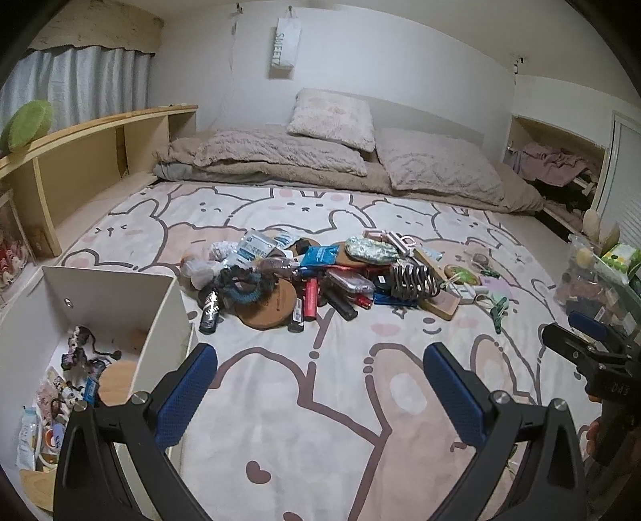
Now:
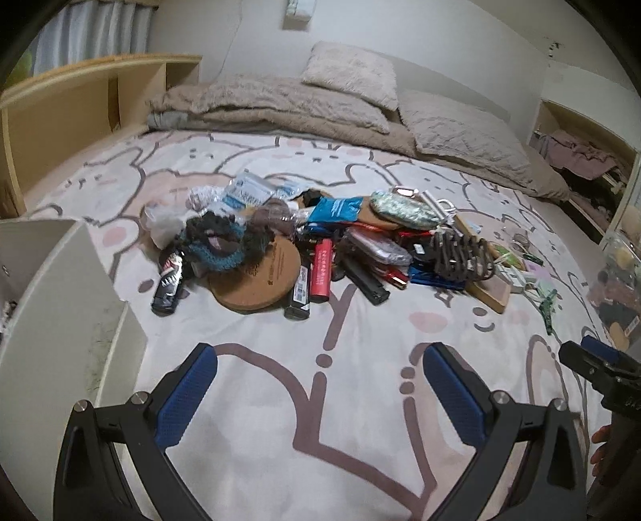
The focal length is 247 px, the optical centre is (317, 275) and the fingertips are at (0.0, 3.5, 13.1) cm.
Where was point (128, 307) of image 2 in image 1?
[193, 331]
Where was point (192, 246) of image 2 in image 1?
[225, 288]
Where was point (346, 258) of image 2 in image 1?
[327, 291]
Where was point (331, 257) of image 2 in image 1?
[317, 290]
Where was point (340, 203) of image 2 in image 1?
[323, 250]
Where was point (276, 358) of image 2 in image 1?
[284, 354]
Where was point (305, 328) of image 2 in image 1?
[301, 337]
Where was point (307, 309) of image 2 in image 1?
[302, 325]
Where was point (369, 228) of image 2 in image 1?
[343, 268]
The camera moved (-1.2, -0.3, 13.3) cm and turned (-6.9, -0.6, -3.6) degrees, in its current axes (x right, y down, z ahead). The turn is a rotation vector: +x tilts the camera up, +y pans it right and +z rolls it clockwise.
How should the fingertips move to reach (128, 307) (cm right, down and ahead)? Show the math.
Same point in image 1: (193, 331)
Lens distortion: too large to triangulate
Depth by eye ≈ 13.8 cm
Right of the camera ≈ -13.6 cm
Down from the camera ≈ 2.3 cm
Offset = (right, down, depth) - fingertips = (-13.6, 2.3, 13.8) - (0.0, 3.5, 13.1) = (-13.6, -1.2, 0.7) cm
Between the fingers? no
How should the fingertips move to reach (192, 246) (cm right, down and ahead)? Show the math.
Same point in image 1: (225, 288)
Lens distortion: too large to triangulate
Depth by eye ≈ 21.8 cm
Right of the camera ≈ -12.3 cm
Down from the camera ≈ -2.8 cm
Offset = (right, down, depth) - fingertips = (-12.3, -2.8, 21.8) - (0.0, 3.5, 13.1) = (-12.3, -6.3, 8.7) cm
Between the fingers? no
